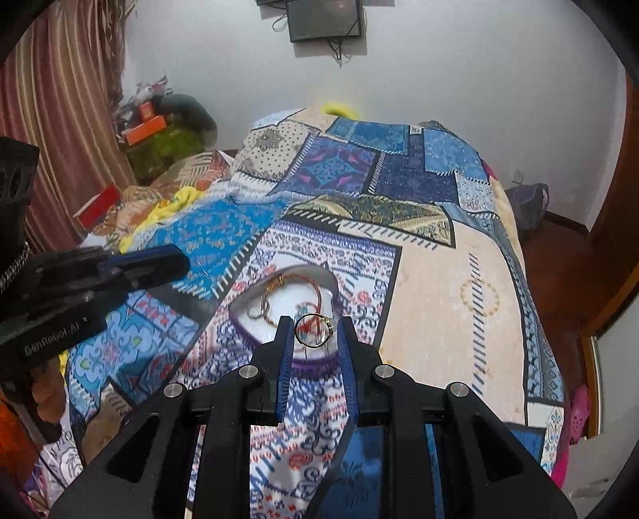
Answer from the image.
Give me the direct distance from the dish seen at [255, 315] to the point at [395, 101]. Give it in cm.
About 142.1 centimeters, straight-line.
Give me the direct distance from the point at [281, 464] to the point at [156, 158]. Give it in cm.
About 176.8 centimeters, straight-line.
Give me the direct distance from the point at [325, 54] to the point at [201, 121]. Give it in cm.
About 96.9 centimeters, straight-line.
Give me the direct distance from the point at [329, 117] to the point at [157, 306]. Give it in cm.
About 78.8 centimeters, straight-line.
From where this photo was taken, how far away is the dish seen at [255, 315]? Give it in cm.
That's 20.7 centimeters.
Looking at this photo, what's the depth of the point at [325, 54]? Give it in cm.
101.3 centimeters.
